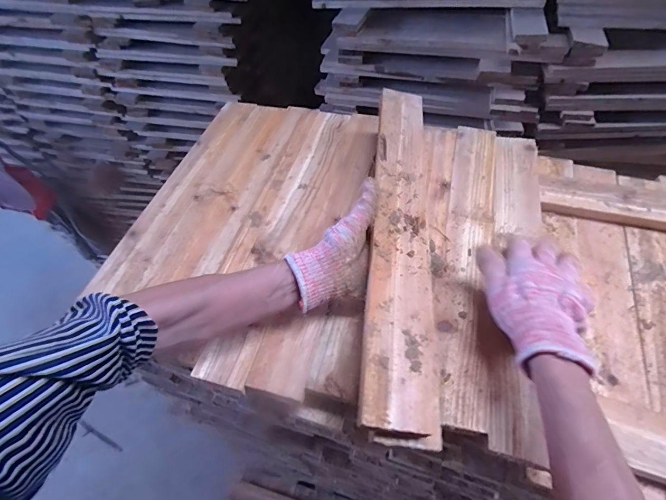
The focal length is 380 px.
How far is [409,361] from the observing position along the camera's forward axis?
349 millimetres

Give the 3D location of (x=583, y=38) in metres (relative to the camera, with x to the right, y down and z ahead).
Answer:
(0.501, -0.423, 0.755)

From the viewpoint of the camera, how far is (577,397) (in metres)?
0.29

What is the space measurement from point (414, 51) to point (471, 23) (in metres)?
0.14

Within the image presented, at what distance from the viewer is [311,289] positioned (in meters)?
0.40

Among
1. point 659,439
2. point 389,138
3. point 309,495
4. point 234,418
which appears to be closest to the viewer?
point 659,439

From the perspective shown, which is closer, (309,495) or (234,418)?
(234,418)

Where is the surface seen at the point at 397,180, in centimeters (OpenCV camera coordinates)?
(8.2, -8.8, 47.7)

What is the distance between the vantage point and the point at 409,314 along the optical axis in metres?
0.38

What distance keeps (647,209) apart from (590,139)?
40.8cm

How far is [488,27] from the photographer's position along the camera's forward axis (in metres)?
0.83

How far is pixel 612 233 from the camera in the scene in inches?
21.16

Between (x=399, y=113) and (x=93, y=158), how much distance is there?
169.6 centimetres

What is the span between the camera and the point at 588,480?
0.26 meters

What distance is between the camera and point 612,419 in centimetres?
37.7

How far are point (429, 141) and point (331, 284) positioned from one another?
0.34 metres

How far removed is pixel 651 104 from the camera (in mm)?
788

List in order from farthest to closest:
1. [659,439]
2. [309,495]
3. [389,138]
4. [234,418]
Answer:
[309,495] > [234,418] > [389,138] > [659,439]

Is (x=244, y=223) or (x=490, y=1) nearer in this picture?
(x=244, y=223)

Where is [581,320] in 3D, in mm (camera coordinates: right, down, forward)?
(232, 66, 353)

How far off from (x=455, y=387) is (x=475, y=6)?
2.726 feet

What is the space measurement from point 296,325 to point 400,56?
722mm
